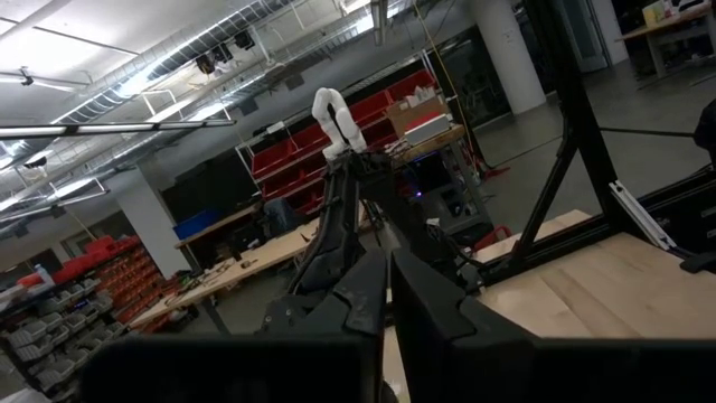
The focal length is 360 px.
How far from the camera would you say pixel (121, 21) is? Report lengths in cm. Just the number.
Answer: 330.5
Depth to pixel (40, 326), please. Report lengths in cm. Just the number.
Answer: 331.2
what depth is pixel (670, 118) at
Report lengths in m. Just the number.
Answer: 3.256
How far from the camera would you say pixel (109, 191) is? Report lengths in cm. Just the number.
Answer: 501.6
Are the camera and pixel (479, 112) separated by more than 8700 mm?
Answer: no
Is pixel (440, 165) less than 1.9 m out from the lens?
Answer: no
